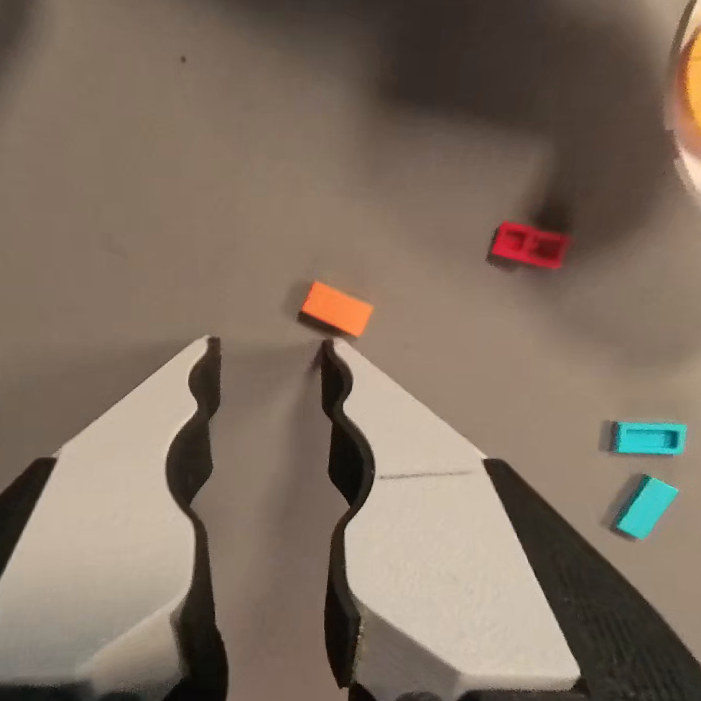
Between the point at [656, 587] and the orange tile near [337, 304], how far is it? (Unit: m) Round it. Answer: Straight line: 0.12 m.
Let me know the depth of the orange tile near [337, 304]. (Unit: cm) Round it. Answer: Depth: 15 cm.
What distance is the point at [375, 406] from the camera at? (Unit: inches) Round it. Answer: Roughly 4 in from the viewpoint.
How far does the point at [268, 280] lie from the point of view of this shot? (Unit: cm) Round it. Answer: That's 16 cm.
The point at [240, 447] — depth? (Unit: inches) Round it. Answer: Close to 6 in.
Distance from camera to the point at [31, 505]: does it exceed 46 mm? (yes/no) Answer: yes
